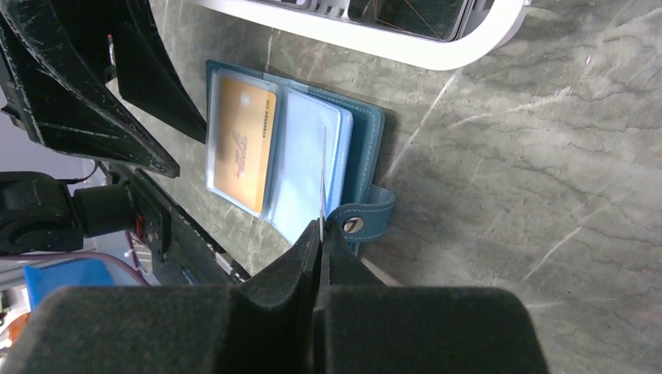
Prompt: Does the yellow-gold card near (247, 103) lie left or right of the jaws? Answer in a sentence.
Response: To bring the tool in line with the yellow-gold card near (247, 103), nudge it left.

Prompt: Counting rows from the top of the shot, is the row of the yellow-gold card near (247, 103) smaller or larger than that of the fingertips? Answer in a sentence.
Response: The row number is smaller for the yellow-gold card near (247, 103).

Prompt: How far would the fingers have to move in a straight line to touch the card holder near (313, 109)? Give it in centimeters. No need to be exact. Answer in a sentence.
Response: The distance from the fingertips to the card holder near (313, 109) is 7 centimeters.

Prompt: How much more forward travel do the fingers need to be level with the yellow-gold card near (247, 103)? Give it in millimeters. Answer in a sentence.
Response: The approach-axis offset between the TCP and the yellow-gold card near (247, 103) is 102 millimeters.

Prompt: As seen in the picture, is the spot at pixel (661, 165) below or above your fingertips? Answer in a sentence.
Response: In the picture, the spot at pixel (661, 165) is above the fingertips.

